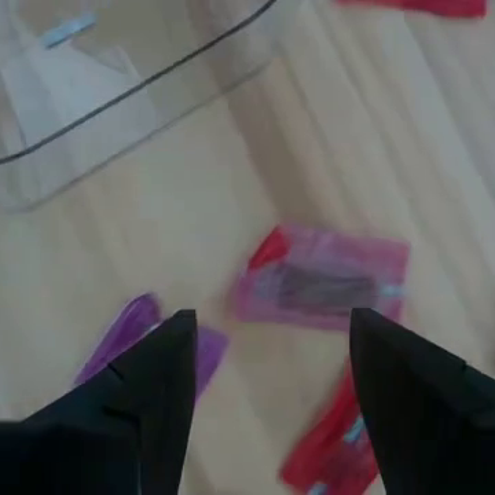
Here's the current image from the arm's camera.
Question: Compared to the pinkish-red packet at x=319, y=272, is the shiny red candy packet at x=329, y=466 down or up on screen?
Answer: Down.

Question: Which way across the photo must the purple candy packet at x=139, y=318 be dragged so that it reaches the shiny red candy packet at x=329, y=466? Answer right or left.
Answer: Right.

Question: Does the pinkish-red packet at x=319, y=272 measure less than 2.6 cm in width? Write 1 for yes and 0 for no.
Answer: 0

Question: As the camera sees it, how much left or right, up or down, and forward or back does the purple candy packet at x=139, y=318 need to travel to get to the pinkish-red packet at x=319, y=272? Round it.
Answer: Right: 12 cm, up: 3 cm, forward: 1 cm.

